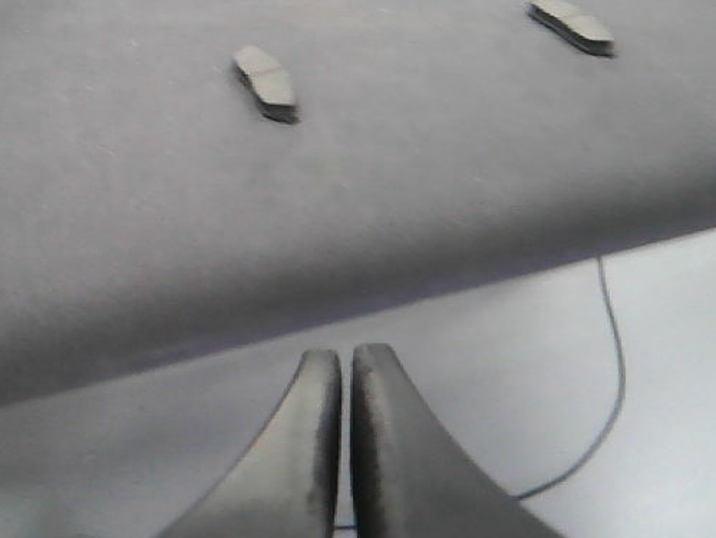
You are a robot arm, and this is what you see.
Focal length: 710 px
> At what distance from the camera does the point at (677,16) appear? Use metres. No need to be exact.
~0.70 meters.
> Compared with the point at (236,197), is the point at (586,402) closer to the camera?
Nope.
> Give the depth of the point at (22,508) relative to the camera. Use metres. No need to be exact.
~1.17 meters.
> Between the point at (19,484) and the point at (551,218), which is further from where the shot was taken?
The point at (19,484).
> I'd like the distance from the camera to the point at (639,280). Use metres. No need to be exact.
~1.60 meters.
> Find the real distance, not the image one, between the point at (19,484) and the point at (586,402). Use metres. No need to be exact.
~1.01 meters.
